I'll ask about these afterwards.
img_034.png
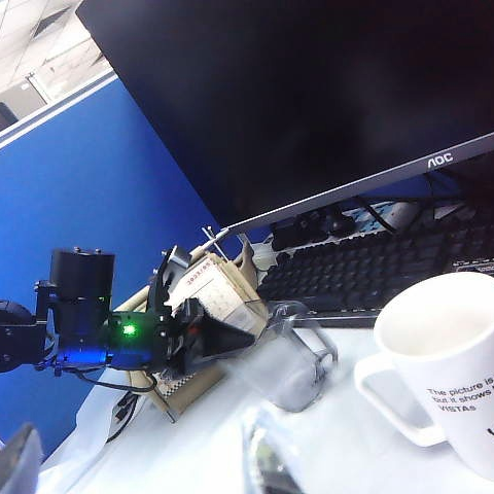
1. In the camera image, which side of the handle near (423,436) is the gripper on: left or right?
Left.
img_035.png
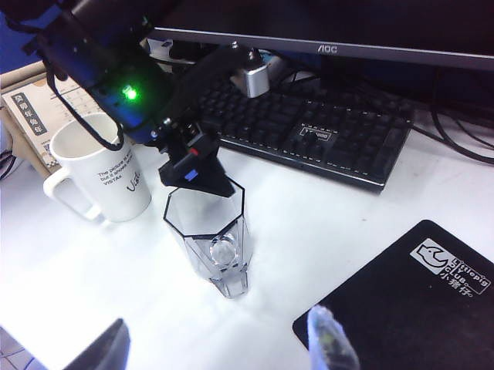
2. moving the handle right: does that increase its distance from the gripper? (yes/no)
No.
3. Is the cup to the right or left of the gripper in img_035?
Left.
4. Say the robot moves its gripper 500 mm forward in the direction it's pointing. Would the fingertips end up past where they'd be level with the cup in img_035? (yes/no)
Yes.
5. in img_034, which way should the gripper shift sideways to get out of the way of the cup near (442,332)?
Left.
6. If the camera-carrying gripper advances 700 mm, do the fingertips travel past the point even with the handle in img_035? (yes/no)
Yes.
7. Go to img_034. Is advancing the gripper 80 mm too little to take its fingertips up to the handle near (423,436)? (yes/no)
Yes.
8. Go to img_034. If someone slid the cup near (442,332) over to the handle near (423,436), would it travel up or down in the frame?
Down.
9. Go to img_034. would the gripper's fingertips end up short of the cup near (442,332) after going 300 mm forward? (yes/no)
No.
